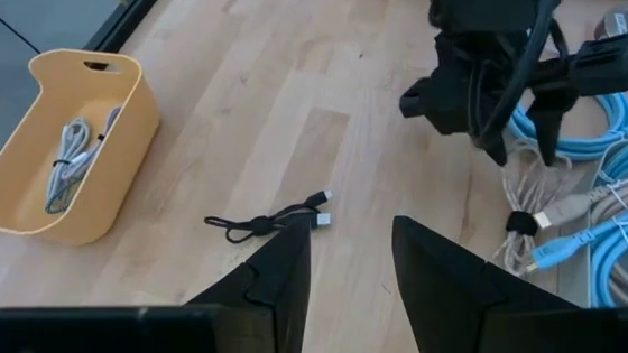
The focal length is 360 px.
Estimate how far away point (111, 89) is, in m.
0.44
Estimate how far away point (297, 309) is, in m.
0.08
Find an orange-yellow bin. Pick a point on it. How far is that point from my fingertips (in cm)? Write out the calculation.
Where the fingertips would meet: pixel (349, 228), depth ~ 11.0 cm
Orange-yellow bin: pixel (122, 128), depth ~ 36.1 cm
Forward = object depth - fingertip depth = 36.1 - 11.0 = 25.1 cm
Right of the fingertips ~ -20.3 cm
Down from the fingertips ~ -5.6 cm
Straight-line distance = sqrt(forward**2 + right**2 + down**2) = sqrt(25.1**2 + (-20.3)**2 + (-5.6)**2) = 32.8 cm
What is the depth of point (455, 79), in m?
0.27
